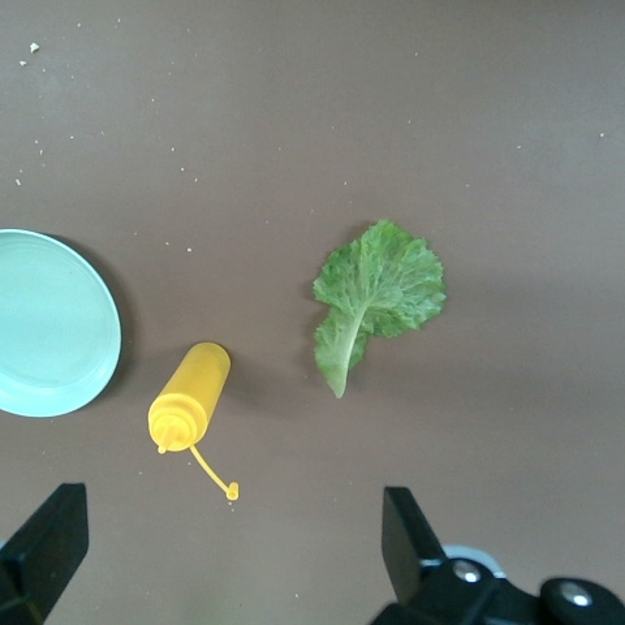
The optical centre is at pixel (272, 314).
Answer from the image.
If the camera's axes are x right, y down, z forward, what are the coordinates of the yellow squeeze bottle relative to the camera, in centimeters? -> (-6.9, 7.3, 38.4)
